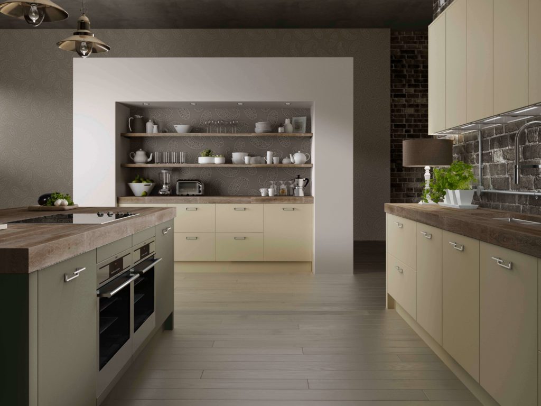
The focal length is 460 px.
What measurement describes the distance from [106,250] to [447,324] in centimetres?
186

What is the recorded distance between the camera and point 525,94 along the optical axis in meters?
2.42

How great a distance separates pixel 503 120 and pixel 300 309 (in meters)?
2.14

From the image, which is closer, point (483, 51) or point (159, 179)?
point (483, 51)

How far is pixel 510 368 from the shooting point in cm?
185

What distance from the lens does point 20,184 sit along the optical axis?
764 centimetres

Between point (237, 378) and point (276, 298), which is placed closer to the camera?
point (237, 378)

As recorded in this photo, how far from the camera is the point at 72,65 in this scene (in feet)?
25.1

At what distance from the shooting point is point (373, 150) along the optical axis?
26.4ft

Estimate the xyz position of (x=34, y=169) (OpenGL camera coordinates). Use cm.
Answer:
(-393, 55, -762)

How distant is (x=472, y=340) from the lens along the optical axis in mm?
2238

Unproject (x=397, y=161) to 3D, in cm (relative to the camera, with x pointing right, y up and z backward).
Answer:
(232, 76, -838)

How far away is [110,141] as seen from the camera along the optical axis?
18.2ft

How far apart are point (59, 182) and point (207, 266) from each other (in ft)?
11.8

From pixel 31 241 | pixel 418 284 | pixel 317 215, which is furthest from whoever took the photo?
pixel 317 215

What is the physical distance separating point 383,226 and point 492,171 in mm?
4782

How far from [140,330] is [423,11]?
21.0 feet

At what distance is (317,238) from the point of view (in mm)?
5465

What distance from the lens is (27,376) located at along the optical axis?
141 cm

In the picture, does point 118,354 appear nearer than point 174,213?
Yes

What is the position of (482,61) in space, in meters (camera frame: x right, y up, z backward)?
(1.36, 0.91, -2.95)

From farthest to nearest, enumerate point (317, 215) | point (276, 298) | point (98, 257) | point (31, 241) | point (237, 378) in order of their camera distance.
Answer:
1. point (317, 215)
2. point (276, 298)
3. point (237, 378)
4. point (98, 257)
5. point (31, 241)

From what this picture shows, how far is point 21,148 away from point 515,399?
7900 mm
